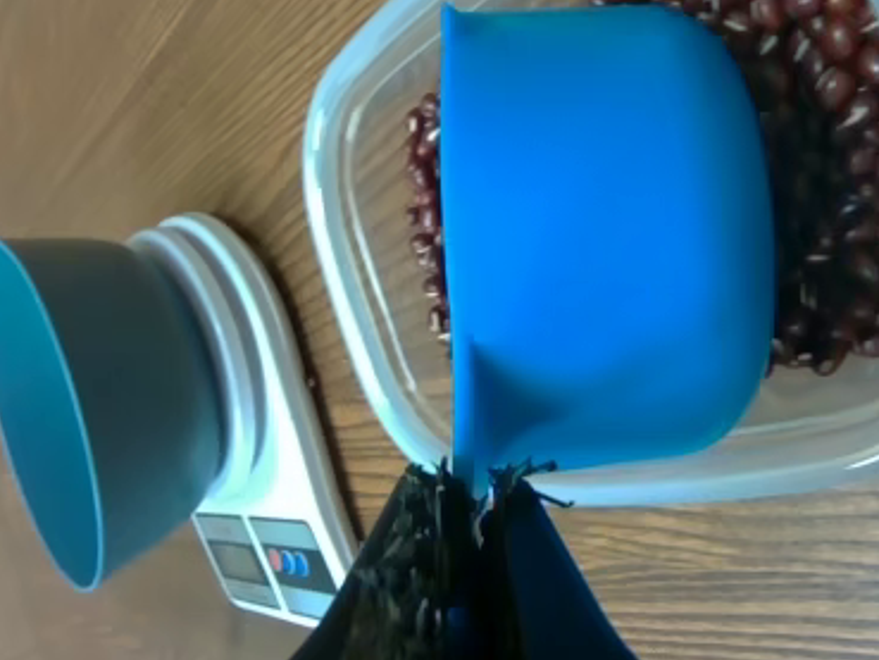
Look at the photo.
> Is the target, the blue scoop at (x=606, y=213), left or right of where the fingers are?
Right
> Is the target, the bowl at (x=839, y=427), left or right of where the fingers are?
Right
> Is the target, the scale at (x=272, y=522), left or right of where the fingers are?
Left
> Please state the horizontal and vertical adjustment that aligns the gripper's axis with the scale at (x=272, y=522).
10.7 centimetres left, 21.9 centimetres down
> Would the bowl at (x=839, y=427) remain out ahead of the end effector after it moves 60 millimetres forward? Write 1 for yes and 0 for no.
0
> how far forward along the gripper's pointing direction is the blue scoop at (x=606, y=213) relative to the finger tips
Around 3.3 centimetres
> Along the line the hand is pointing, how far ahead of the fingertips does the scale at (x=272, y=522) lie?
Around 21.5 centimetres
